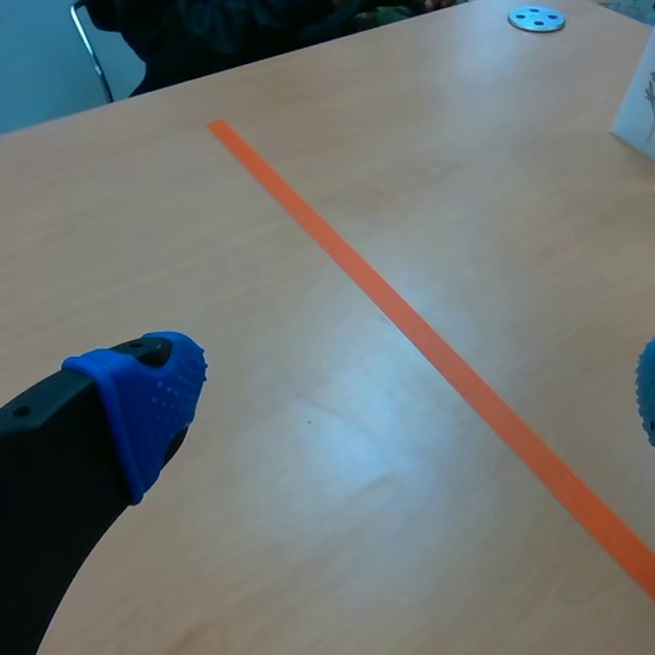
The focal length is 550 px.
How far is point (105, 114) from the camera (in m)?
0.54
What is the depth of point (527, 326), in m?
0.38
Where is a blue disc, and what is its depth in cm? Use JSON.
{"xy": [537, 17], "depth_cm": 69.1}
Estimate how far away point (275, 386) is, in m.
0.35
